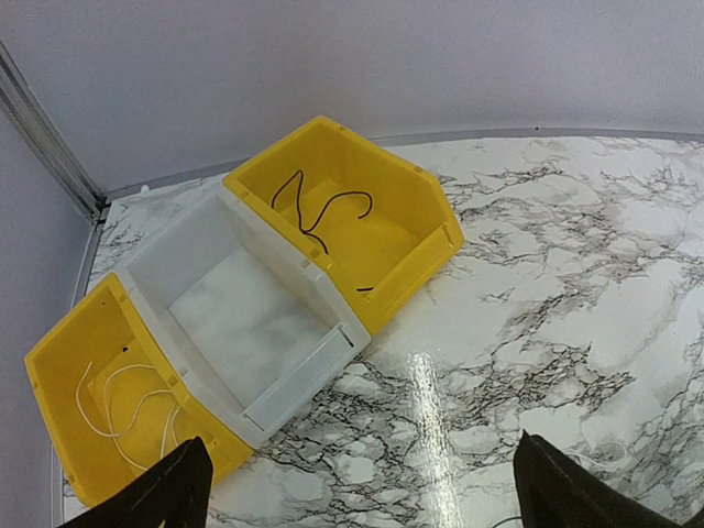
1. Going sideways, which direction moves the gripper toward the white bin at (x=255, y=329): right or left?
Left
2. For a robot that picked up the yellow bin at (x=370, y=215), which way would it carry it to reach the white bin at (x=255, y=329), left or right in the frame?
Left
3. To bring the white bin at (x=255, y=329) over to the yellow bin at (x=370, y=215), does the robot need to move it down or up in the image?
Up
